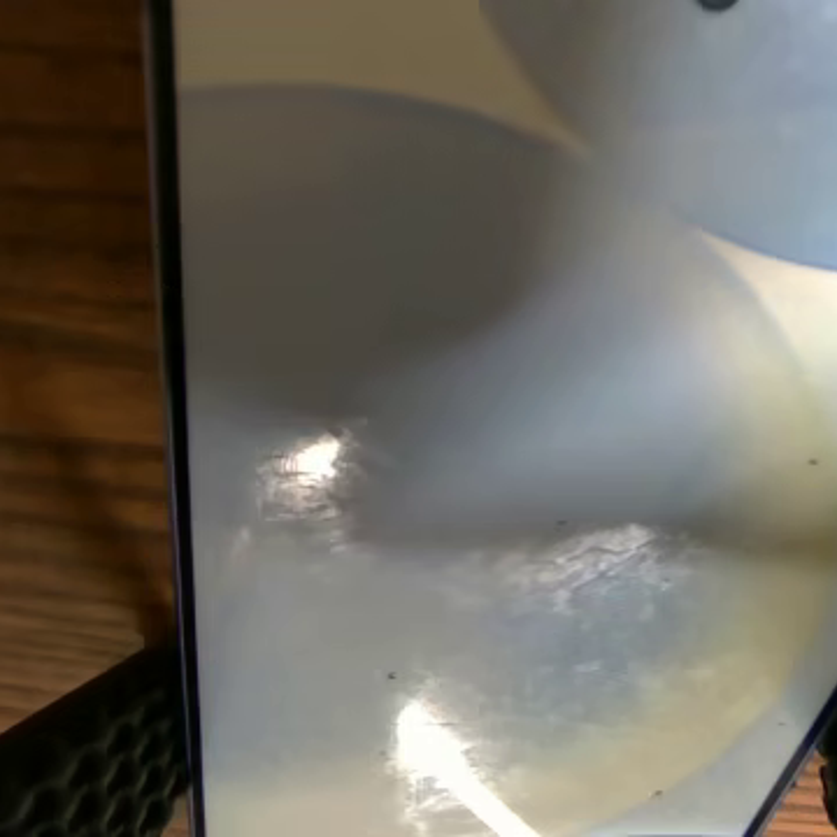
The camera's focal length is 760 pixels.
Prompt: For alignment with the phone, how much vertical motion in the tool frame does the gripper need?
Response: About 2 inches up.

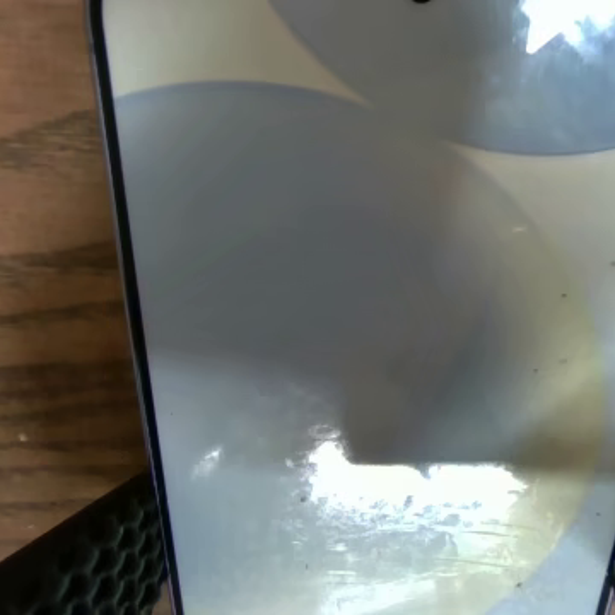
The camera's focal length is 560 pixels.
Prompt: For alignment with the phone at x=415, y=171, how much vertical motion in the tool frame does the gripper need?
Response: About 2 inches up.

